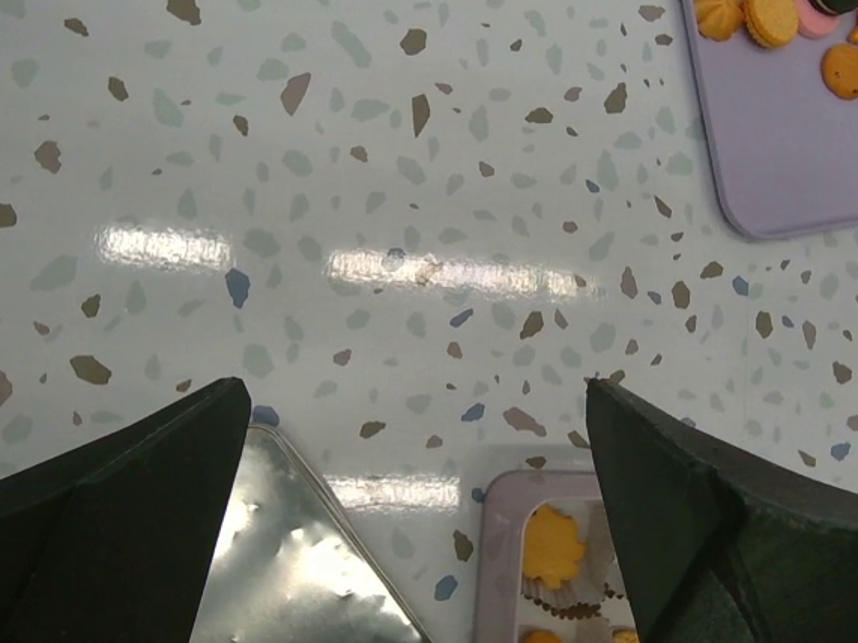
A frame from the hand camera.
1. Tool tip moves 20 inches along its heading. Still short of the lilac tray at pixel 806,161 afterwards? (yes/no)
No
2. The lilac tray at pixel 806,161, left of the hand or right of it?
My answer: right.
